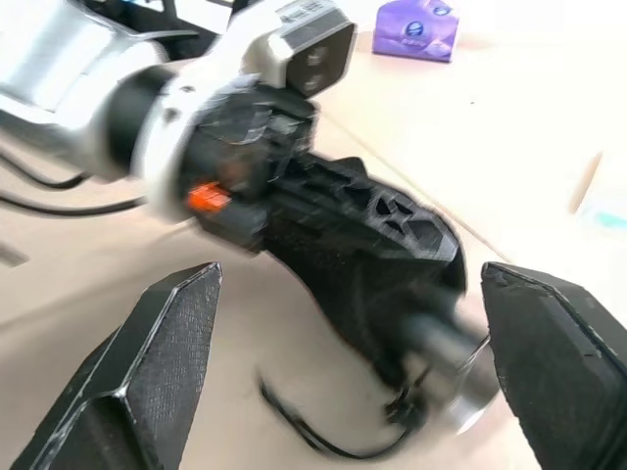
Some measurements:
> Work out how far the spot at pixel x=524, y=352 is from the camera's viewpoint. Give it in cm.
7.9
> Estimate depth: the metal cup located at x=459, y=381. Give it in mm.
149
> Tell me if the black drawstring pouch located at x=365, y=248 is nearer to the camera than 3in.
no
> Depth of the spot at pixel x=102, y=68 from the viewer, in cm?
14.4
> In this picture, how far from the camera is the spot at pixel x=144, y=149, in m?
0.138
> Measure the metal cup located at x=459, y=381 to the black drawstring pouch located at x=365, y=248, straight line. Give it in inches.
2.7
